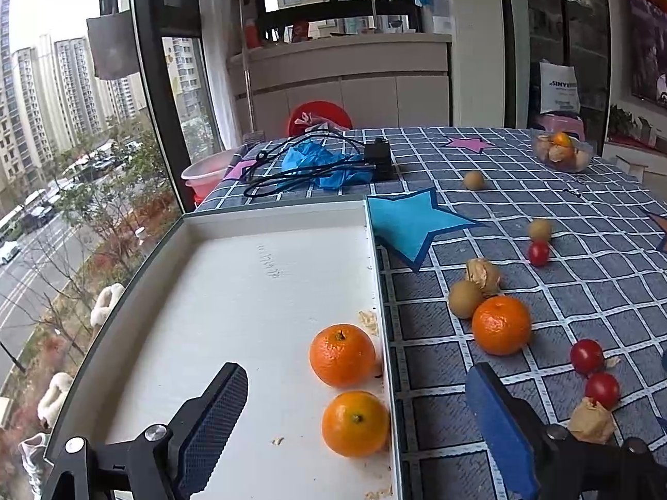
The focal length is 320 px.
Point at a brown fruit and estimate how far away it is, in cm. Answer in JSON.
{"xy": [465, 295], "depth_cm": 20.6}
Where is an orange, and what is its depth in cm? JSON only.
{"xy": [356, 420], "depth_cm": 13.0}
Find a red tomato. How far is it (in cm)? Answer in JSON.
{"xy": [585, 355], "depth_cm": 15.8}
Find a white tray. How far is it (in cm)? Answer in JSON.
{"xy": [238, 285], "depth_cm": 26.2}
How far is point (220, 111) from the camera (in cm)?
144.5
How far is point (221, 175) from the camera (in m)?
1.024
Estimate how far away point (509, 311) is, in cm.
17.7
